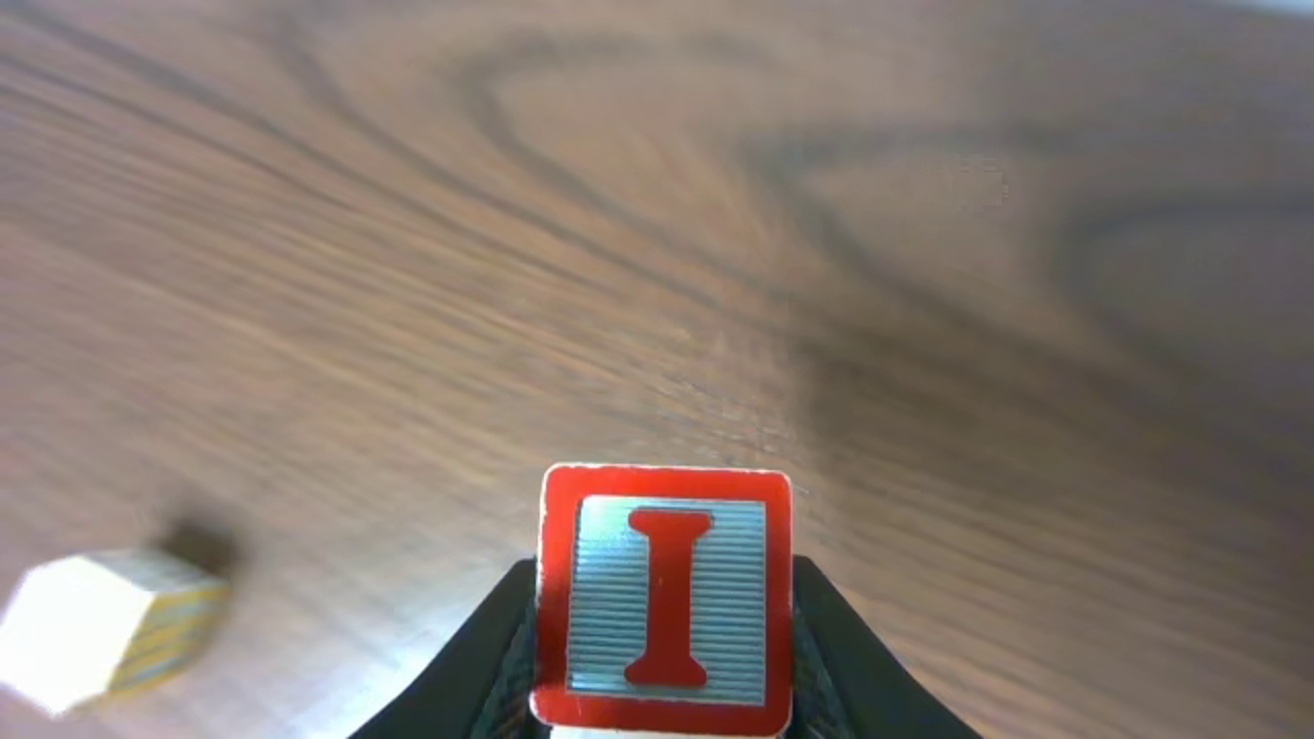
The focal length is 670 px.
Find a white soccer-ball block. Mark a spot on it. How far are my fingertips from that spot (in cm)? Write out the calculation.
Where the fingertips would meet: pixel (649, 611), depth ≈ 9.5 cm
White soccer-ball block: pixel (103, 625), depth ≈ 17.8 cm
Forward = object depth − fingertip depth = 17.8 − 9.5 = 8.3 cm
Right of the fingertips ≈ -14.8 cm
Down from the fingertips ≈ 3.5 cm
Straight-line distance = √(forward² + right² + down²) = √(8.3² + (-14.8)² + 3.5²) = 17.3 cm
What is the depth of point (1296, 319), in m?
0.187
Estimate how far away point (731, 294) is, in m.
0.209
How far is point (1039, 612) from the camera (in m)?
0.178
